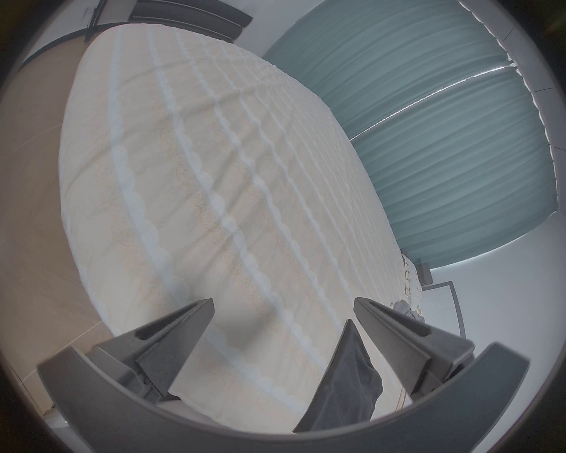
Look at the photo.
Relative to the camera, is the point at (214, 329) nearer than the point at (376, 200)? Reply YES or NO.
YES
How far away does the point at (300, 235) sit from the point where this was shot? (Unit: mm) Digits only.
240
Who's closer to the camera, the point at (374, 117) or the point at (380, 287)?
point at (380, 287)
The point at (214, 344) is how far from the camera? (Unit: mm) Digits only.
110
